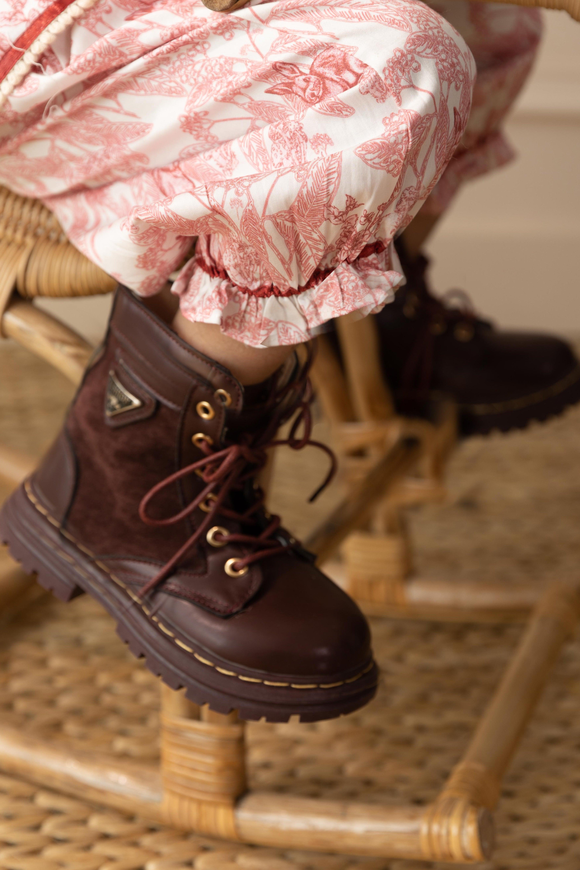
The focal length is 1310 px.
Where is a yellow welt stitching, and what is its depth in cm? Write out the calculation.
Position in the image: (155, 619)
Edge pixels: (24, 488), (335, 686)
Apparent span = √((335 - 24)² + (686 - 488)²) = 369 px
True span ≈ 17.1 cm
Depth = focal length · true span / apparent span = 1310 · 17.1 / 369 = 60.7 cm
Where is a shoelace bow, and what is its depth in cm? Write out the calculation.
Position in the image: (235, 478)
Edge pixels: (141, 596), (313, 394)
Apparent span = √((313 - 141)² + (596 - 394)²) = 265 px
True span ≈ 11.5 cm
Depth = focal length · true span / apparent span = 1310 · 11.5 / 265 = 56.8 cm
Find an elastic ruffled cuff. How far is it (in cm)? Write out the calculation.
Position in the image: (292, 309)
Edge pixels: (183, 312), (403, 281)
Apparent span = √((403 - 183)² + (312 - 281)²) = 222 px
True span ≈ 8.7 cm
Depth = focal length · true span / apparent span = 1310 · 8.7 / 222 = 51.3 cm
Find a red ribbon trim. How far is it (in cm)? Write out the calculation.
Position in the image: (290, 291)
Edge pixels: (206, 273), (385, 247)
Apparent span = √((385 - 206)² + (273 - 247)²) = 181 px
True span ≈ 7.0 cm
Depth = focal length · true span / apparent span = 1310 · 7.0 / 181 = 50.7 cm
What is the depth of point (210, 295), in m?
0.52
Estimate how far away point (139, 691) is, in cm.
78.0
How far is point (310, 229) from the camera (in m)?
0.48
